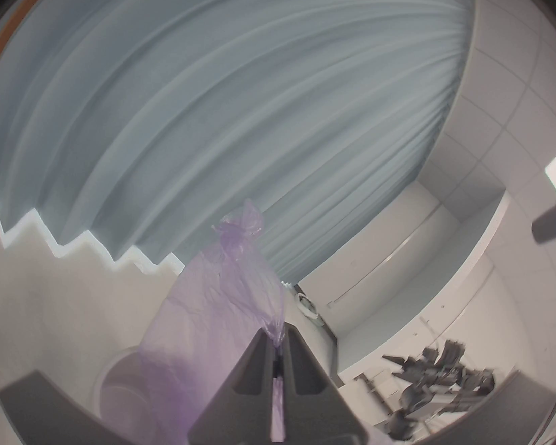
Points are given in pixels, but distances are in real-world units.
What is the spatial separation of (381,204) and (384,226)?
42.8 cm

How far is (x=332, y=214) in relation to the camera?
1.365 meters

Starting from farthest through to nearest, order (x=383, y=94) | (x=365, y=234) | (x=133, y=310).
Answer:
(x=365, y=234)
(x=383, y=94)
(x=133, y=310)

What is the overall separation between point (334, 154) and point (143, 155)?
28.87 inches

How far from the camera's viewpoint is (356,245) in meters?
2.430

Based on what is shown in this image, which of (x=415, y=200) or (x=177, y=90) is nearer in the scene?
(x=177, y=90)

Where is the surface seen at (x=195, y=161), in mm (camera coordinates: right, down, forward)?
(-222, -166, 435)

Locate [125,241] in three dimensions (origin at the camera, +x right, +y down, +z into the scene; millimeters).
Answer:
(-493, 52, 449)

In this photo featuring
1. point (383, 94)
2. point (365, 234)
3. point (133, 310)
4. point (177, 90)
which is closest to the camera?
point (177, 90)

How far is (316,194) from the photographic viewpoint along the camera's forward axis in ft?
3.205

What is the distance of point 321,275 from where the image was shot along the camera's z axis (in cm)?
246.1

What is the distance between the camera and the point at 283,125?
0.544 meters

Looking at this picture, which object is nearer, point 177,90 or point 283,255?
point 177,90

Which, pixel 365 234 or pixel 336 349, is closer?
pixel 336 349

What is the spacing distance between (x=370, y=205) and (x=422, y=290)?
1.106 metres

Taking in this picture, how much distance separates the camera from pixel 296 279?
2.373 metres

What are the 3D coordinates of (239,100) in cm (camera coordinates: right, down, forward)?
(-9.8, -31.9, 40.2)

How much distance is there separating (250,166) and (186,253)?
20.04 inches

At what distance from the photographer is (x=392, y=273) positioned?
2.158 m

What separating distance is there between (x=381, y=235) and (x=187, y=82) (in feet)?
8.900

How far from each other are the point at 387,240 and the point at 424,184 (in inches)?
43.34

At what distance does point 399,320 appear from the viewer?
1322 mm

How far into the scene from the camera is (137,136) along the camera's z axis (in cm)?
32.3
